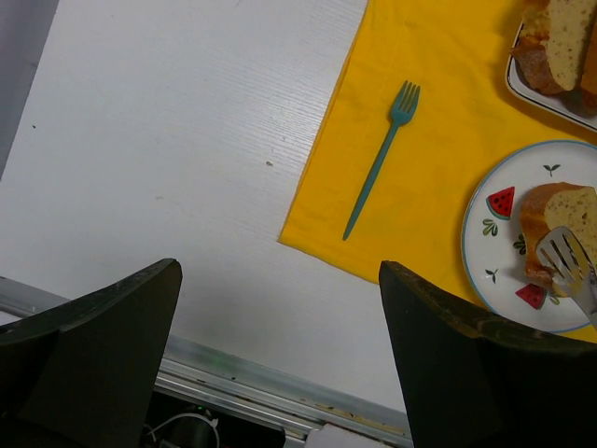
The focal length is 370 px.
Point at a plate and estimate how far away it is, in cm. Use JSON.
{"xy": [494, 249], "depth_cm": 39.2}
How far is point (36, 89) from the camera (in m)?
0.364
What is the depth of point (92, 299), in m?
0.098
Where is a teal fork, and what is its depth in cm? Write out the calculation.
Location: (407, 100)
Opposite edges: (350, 214), (415, 85)
Size in pixels = sqrt((415 - 350)^2 + (214 - 85)^2) = 144 px
Actual size: about 14.8 cm
Distance from the camera = focal length * actual size / size in pixels = 370 * 14.8 / 144 = 38.0 cm
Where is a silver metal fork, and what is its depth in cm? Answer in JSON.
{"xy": [561, 251], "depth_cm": 34.5}
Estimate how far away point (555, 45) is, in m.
0.341
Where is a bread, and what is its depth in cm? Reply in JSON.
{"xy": [552, 205], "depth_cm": 35.2}
